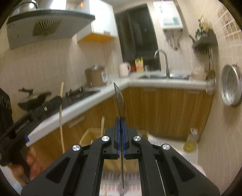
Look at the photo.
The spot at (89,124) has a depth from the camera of 27.1 inches.
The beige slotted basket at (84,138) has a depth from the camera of 9.9 inches.
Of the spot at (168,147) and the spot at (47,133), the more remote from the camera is the spot at (47,133).
